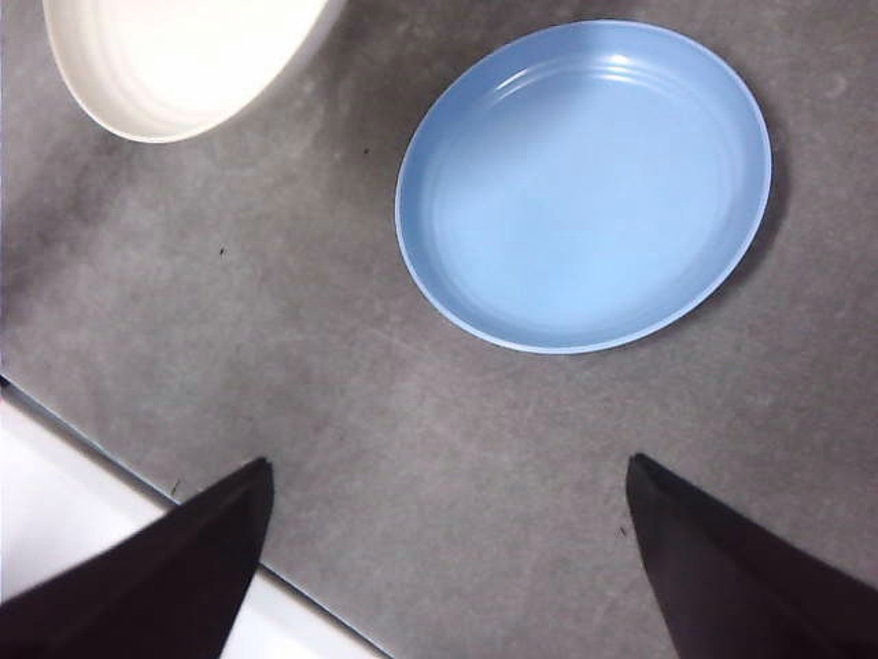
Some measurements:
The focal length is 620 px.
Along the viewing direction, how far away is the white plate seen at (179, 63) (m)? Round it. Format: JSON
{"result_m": 0.34}
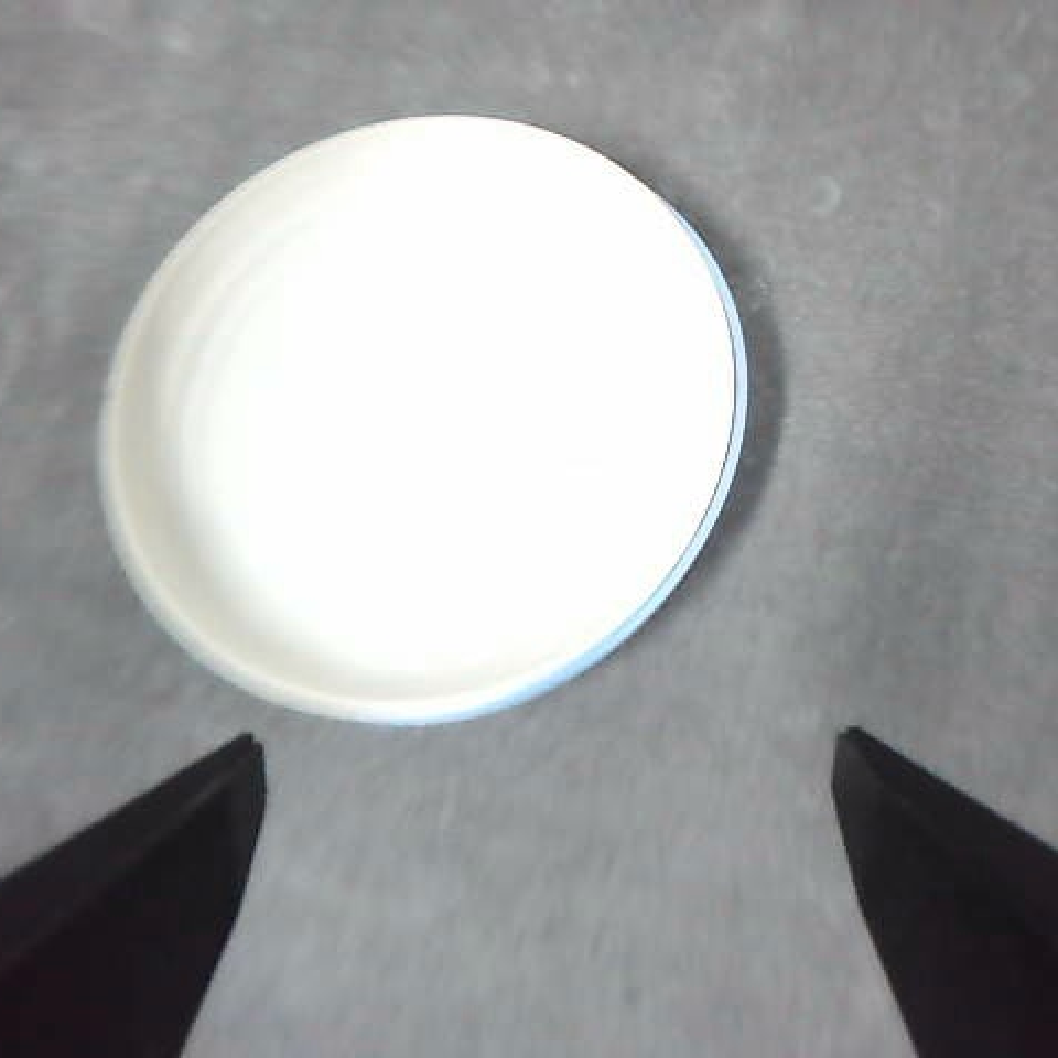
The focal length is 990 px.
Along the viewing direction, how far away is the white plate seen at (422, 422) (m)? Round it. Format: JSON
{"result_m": 0.35}
